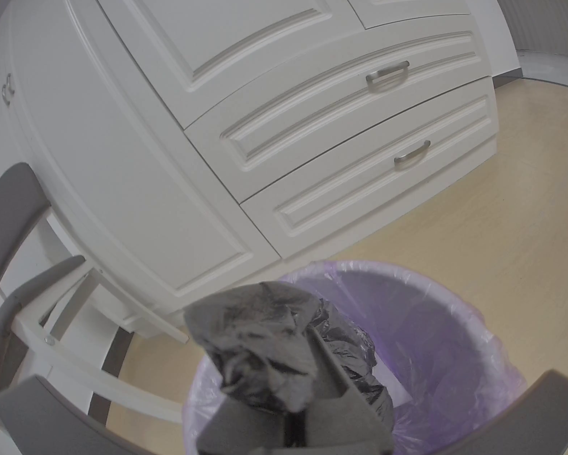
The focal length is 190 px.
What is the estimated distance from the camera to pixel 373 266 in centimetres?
13.9

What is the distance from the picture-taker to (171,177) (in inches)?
13.48

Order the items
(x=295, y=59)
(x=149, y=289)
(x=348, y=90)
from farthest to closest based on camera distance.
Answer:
(x=149, y=289), (x=348, y=90), (x=295, y=59)

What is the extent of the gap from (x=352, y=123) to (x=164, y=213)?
1.440ft

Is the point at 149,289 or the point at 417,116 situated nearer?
the point at 417,116

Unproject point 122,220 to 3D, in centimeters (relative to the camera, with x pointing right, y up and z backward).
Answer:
(-39.4, 1.6, -37.2)

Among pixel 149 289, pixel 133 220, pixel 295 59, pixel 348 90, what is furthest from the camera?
pixel 149 289

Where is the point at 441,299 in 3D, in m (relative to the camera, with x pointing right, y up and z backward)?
(0.100, -0.045, -0.091)

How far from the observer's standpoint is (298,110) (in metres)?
0.31

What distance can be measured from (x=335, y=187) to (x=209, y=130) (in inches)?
10.81

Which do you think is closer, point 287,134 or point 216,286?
point 287,134

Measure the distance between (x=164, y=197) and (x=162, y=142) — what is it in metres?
0.12

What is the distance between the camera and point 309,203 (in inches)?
15.89

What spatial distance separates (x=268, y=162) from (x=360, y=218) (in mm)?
261

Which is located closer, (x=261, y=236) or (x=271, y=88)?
(x=271, y=88)

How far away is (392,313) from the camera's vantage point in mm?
130

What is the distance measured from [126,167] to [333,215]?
47.1cm

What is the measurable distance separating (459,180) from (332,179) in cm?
41.9

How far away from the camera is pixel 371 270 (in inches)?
5.44

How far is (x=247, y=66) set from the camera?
0.26m

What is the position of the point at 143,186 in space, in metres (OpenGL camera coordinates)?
(-0.301, 0.088, -0.341)

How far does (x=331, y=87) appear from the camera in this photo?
287 millimetres

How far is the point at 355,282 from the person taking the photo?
147mm
